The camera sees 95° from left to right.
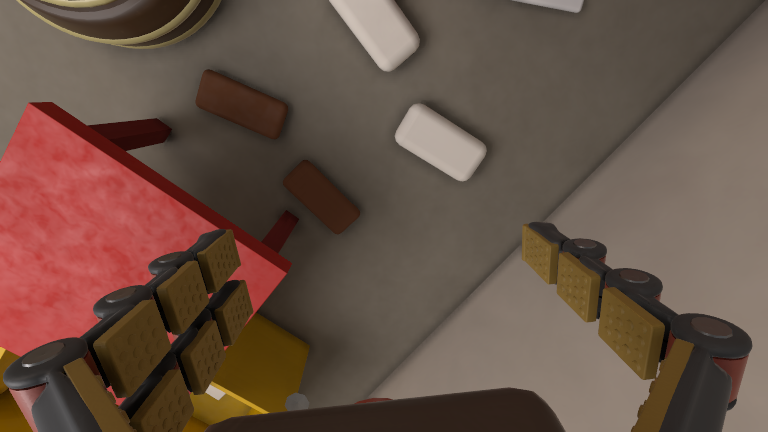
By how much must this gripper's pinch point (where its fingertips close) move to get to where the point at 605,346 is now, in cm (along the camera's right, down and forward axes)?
(44.8, 24.4, 54.2)

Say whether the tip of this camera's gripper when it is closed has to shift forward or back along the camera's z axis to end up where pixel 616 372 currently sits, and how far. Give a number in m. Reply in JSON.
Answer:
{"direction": "forward", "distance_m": 0.494}

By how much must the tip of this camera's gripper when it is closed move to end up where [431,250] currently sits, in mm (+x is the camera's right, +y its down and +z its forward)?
(157, 94, 989)

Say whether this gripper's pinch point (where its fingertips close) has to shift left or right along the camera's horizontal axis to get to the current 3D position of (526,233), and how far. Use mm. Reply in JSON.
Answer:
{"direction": "right", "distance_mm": 65}

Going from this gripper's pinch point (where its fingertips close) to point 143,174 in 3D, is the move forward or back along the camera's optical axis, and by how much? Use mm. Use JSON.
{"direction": "forward", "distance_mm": 527}

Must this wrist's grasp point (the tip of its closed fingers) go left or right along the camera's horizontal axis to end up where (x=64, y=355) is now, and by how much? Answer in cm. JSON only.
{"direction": "left", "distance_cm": 7.4}

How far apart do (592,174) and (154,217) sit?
3.835 feet

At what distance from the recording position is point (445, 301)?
1.221m

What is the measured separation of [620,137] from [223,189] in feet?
3.957

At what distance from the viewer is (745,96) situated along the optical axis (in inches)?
31.71

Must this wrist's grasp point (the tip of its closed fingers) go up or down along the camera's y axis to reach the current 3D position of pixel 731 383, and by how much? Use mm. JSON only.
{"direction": "down", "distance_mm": 19}

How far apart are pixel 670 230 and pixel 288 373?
1.078 meters

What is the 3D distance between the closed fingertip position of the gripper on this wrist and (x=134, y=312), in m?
0.098

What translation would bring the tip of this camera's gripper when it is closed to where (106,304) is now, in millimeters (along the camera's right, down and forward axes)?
(-80, 7, -65)

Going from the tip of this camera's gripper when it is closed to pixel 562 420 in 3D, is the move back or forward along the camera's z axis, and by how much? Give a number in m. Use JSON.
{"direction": "forward", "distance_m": 0.521}

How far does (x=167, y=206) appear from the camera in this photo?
27.78 inches

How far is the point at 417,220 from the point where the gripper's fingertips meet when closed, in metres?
0.960

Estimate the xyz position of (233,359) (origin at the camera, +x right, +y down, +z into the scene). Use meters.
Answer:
(-0.430, 0.410, 1.006)

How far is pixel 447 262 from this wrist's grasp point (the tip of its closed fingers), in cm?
103.6

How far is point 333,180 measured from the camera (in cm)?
107.3
